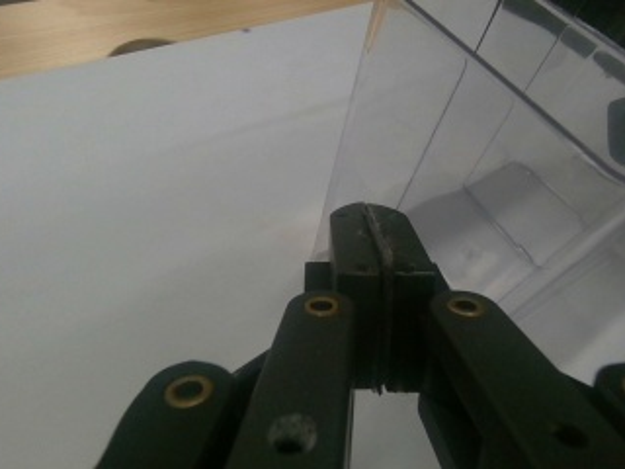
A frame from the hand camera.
[request] How far away from the viewer does the surface at (x=51, y=129) sit? Give it in centimetres.
[reply] 18.2 cm.
[request] What's the distance to the surface at (x=276, y=227) from the camera position? Give it in centimetres.
[reply] 16.9 cm.
[request] Which is closer to the camera if you compare the surface at (x=401, y=432) and the surface at (x=10, y=118)?
[reply] The surface at (x=401, y=432).
[request] At what distance from the camera does the surface at (x=108, y=92) appear? Give it in centimetres.
[reply] 20.0 cm.
[request] Camera-to-surface at (x=305, y=202) range? Give it in centimetres.
[reply] 17.8 cm.
